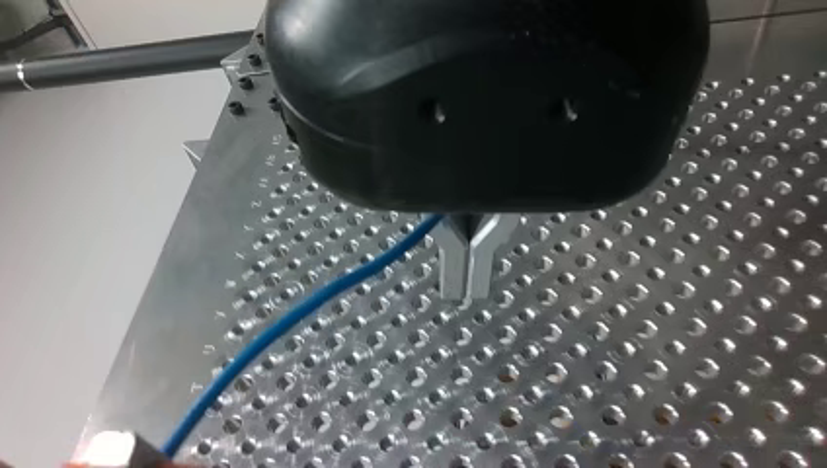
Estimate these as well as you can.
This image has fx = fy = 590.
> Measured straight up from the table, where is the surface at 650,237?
about 0.0cm
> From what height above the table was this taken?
about 23.2cm
